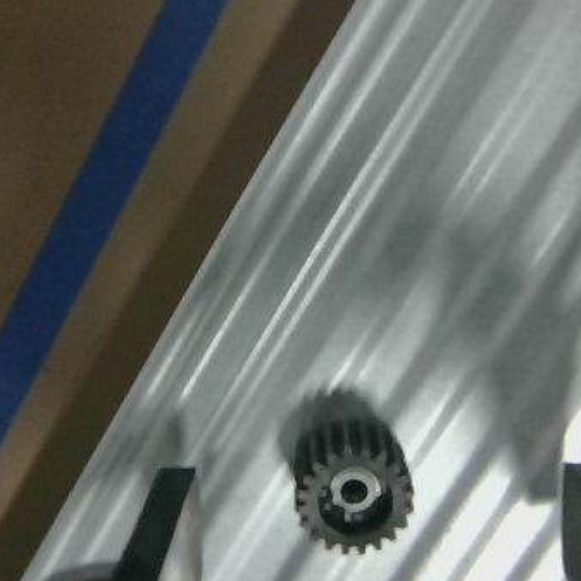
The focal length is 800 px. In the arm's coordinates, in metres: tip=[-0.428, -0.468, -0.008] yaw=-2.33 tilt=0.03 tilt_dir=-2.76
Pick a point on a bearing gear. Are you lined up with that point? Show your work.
Bearing gear: pixel (356, 492)
Spot straight below the gripper: (378, 502)
Offset right in the image ≈ -0.005 m
Offset up in the image ≈ 0.008 m
Image right, in the arm's axes = (cos(yaw), sin(yaw)) = (cos(-2.33), sin(-2.33)) = (-0.688, -0.725)
Image up, in the arm's axes = (-sin(yaw), cos(yaw)) = (0.725, -0.688)
Move = offset right × image right + offset up × image up = -0.005 × (-0.688, -0.725) + 0.008 × (0.725, -0.688) = (0.009, -0.002) m
New position = tip + move = (-0.428, -0.468) + (0.009, -0.002) = (-0.419, -0.470) m
Distance to move = √(0.009² + (-0.002)²) = 0.009 m
Lined up (within 0.02 m)? 0.009 < 0.02, so yes
